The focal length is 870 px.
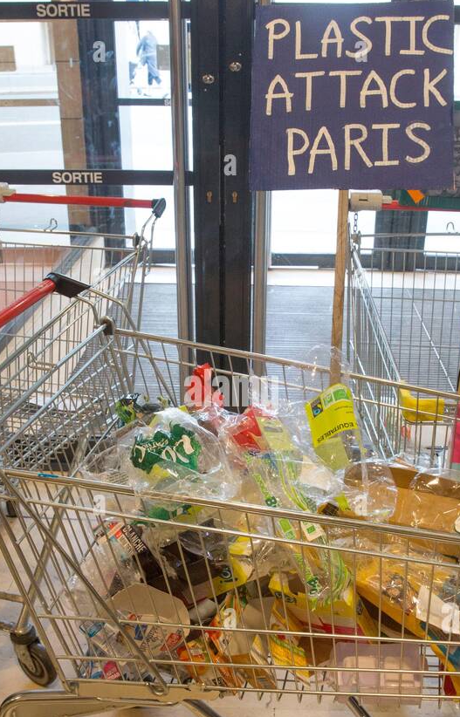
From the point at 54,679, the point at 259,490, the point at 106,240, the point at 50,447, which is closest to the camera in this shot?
the point at 259,490

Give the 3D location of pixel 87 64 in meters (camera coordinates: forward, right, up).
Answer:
(3.50, -0.55, 1.14)

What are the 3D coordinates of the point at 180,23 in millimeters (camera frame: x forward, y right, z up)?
(3255, -179, 1200)

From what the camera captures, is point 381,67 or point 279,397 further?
point 279,397

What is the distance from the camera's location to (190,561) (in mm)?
1764

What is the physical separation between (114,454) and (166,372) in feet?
6.63

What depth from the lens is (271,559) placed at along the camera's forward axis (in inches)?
69.3

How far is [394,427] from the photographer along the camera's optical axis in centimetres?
249

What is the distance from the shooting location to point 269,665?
162 cm

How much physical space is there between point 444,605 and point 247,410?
2.24ft

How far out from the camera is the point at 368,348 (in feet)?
10.2

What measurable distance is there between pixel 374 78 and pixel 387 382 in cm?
70

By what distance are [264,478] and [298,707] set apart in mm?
1069

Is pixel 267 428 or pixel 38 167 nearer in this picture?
pixel 267 428

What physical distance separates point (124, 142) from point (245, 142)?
0.53 metres

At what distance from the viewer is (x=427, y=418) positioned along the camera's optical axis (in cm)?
221

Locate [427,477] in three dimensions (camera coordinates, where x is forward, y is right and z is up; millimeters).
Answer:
(1993, 456, -276)

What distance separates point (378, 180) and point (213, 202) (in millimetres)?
1462

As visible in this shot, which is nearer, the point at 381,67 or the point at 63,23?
the point at 381,67

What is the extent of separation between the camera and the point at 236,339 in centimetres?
368

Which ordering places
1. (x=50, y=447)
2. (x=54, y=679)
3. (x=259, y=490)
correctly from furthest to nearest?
(x=54, y=679) > (x=50, y=447) > (x=259, y=490)

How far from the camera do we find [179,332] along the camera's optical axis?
3.61m

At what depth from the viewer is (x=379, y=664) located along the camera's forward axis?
1756 millimetres
